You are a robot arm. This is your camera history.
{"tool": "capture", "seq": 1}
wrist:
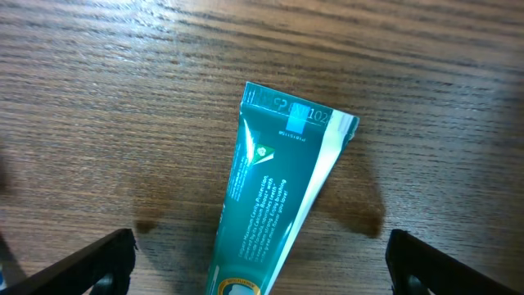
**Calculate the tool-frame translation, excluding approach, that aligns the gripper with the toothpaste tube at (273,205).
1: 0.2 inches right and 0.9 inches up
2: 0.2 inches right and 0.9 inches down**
1: 0.2 inches right and 0.9 inches up

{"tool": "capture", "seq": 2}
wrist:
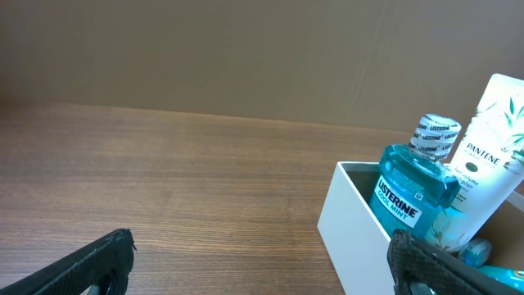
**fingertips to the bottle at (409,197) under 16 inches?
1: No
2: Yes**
2: Yes

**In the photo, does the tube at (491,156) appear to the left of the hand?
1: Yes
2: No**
2: No

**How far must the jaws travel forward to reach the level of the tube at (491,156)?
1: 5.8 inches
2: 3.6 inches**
1: 5.8 inches

